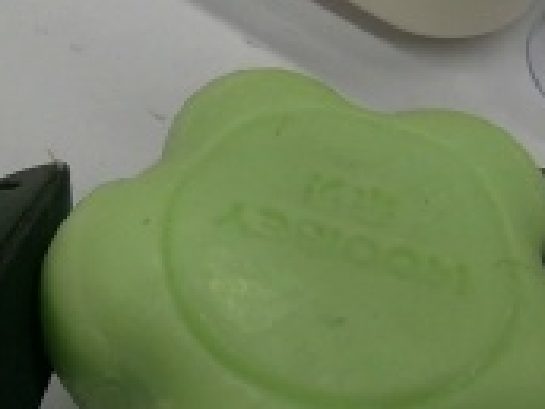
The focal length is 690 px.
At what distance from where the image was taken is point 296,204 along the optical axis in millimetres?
65

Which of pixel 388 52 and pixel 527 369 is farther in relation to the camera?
pixel 388 52

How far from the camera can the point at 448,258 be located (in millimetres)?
64

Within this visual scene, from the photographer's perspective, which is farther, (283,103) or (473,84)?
(473,84)

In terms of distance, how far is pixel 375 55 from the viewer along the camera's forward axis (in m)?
0.151

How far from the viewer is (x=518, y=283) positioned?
6.4 centimetres

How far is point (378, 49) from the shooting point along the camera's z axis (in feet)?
0.498

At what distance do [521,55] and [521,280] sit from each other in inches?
4.04

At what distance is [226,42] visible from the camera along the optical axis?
150mm

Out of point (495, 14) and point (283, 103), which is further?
point (495, 14)

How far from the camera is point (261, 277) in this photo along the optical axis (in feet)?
0.204

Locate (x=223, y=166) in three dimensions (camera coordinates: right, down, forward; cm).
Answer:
(-0.5, -0.4, 6.7)

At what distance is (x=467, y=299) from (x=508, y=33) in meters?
0.111

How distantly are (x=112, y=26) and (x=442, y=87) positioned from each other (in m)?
0.073

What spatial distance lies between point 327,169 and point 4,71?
0.335 ft

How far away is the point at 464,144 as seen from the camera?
70 mm

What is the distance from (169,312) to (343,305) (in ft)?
0.050

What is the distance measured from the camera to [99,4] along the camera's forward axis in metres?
0.153

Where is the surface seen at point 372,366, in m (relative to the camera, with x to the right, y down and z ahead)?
(0.008, 0.014, 0.059)

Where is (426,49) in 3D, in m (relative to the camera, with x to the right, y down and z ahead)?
(0.033, -0.034, 0.152)

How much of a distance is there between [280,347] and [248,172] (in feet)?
0.056
